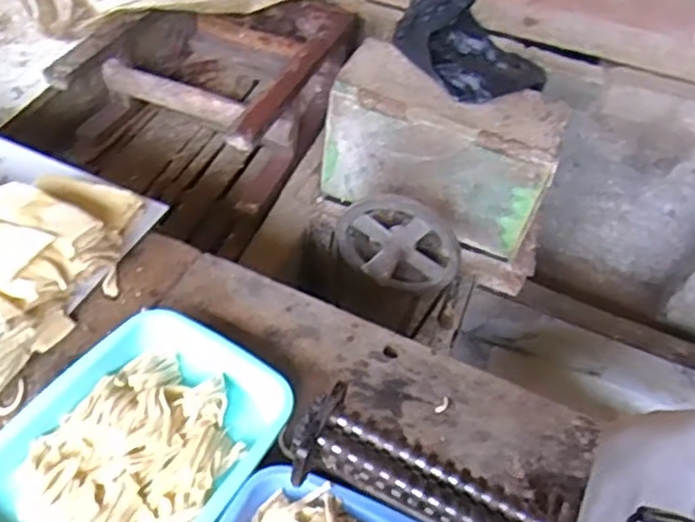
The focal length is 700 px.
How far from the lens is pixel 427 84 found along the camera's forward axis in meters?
1.074

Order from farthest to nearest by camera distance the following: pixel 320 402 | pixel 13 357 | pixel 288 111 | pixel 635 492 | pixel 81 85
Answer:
pixel 81 85 → pixel 288 111 → pixel 635 492 → pixel 13 357 → pixel 320 402

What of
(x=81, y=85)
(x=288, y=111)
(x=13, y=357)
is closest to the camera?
(x=13, y=357)

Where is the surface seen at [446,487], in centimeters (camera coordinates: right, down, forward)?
(6.7, 15.4, 46.6)

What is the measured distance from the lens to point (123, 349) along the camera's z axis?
0.760 m

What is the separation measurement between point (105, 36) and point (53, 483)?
110.1cm

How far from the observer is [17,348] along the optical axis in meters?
0.736

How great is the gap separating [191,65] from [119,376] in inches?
48.84

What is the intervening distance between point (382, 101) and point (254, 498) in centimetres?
63.4

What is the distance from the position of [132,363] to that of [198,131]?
3.257ft

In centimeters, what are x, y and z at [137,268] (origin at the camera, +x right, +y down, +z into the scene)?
(-26.6, 0.9, 87.5)

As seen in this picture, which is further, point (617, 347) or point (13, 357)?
point (617, 347)

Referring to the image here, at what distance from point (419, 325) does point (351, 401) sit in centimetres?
52.4

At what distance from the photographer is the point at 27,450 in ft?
2.235

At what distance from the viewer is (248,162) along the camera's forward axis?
5.186 feet

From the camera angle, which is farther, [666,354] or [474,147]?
[666,354]

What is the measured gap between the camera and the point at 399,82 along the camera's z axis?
107.8cm

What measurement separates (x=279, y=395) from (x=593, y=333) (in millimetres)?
1183

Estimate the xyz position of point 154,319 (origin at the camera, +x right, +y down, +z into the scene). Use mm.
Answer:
(-216, 66, 774)

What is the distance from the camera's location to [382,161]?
1.153 metres

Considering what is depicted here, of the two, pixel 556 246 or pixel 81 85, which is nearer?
pixel 81 85

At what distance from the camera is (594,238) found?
208.8 centimetres

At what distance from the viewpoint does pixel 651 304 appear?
2.156 meters
